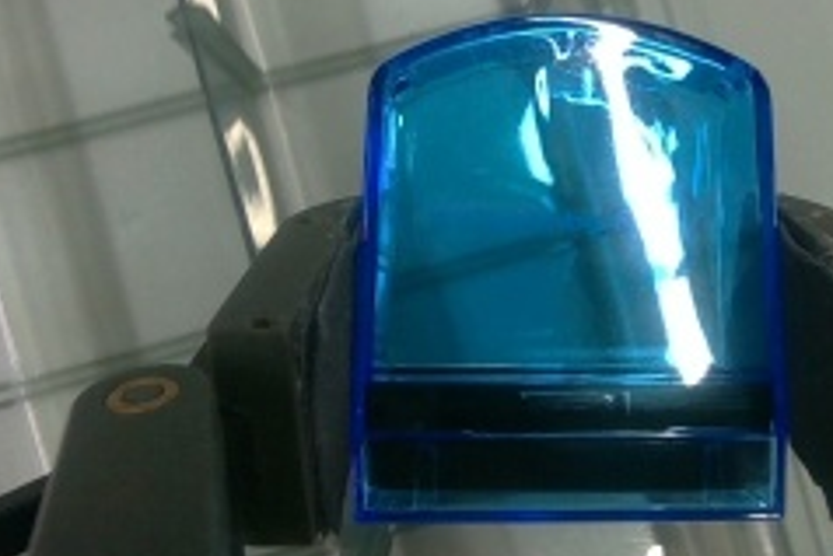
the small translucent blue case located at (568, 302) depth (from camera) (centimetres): 8.9
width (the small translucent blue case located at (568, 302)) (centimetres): 5.0
